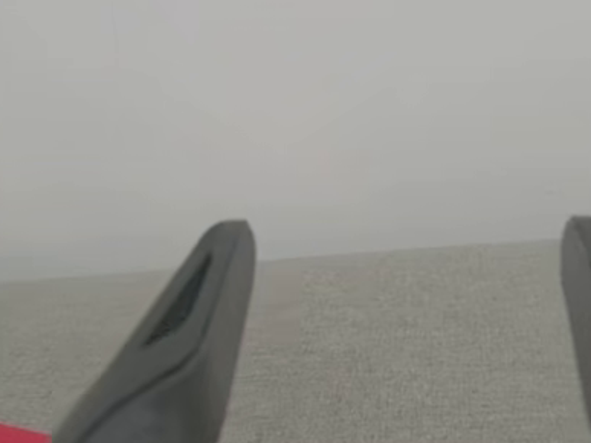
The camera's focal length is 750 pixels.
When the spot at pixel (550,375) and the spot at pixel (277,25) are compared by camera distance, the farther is the spot at pixel (277,25).
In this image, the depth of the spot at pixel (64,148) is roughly 26.1 in.
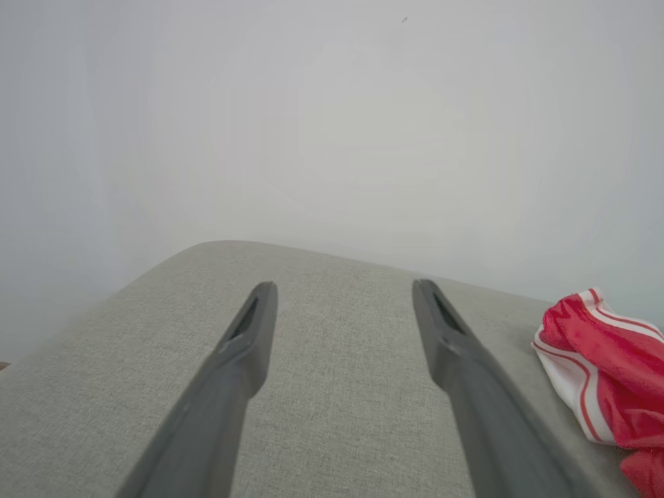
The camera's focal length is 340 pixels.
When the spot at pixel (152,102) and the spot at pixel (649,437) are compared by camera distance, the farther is the spot at pixel (152,102).
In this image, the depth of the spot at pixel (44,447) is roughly 8.4 in.
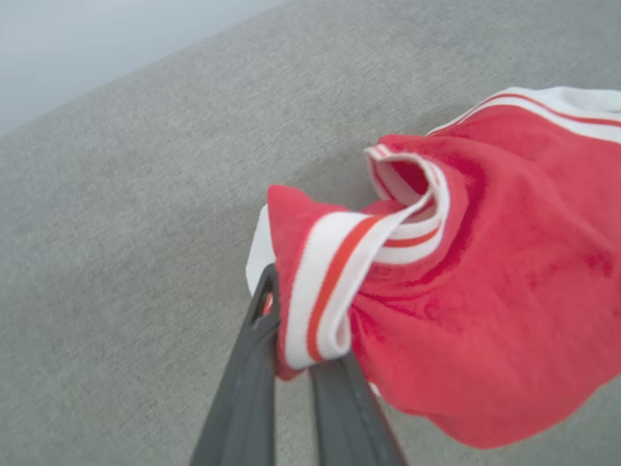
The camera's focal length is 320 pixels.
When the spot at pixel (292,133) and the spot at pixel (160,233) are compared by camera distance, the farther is the spot at pixel (292,133).
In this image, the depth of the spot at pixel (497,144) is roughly 7.4 in.
